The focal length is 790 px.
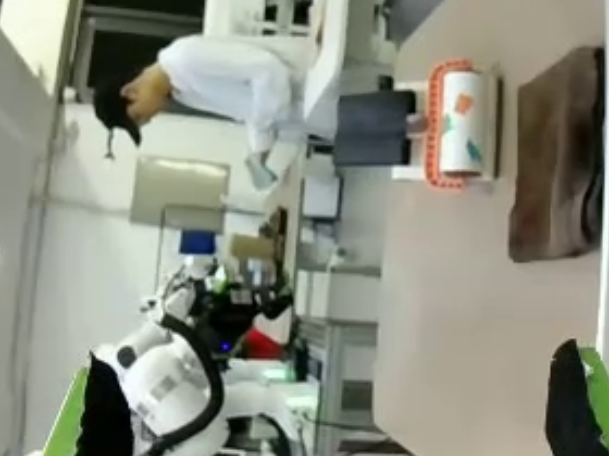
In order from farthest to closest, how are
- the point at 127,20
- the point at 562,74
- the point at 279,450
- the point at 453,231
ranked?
the point at 127,20 → the point at 279,450 → the point at 453,231 → the point at 562,74

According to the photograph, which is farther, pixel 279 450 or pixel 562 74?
pixel 279 450

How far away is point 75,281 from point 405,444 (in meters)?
5.132

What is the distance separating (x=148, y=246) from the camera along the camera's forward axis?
5896mm

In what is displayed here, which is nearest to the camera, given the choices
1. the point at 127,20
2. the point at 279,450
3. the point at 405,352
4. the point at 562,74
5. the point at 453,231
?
the point at 562,74

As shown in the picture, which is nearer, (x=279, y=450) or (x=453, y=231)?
(x=453, y=231)

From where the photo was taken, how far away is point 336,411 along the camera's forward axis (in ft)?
7.978

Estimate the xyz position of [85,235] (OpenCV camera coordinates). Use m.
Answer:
(-1.654, 0.078, 5.873)

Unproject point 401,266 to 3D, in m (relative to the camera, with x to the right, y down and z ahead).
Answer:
(0.142, 0.057, 1.160)

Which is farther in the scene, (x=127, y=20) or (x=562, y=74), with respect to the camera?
(x=127, y=20)

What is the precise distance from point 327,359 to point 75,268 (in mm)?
3791

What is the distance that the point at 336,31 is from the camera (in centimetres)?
202.4

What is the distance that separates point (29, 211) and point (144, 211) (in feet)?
2.947

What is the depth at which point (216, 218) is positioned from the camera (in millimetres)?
5976

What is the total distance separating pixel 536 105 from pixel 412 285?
44.7 centimetres

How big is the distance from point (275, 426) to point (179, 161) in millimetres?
3715

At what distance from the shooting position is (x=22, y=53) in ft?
19.461

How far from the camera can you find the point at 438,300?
0.956 meters

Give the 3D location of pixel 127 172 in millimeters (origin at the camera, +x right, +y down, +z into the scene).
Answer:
(-1361, -411, 5983)

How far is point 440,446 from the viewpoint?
0.889m

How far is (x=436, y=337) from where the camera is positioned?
0.944 m

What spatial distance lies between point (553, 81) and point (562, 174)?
93 millimetres

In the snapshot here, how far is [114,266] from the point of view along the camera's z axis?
19.204 ft
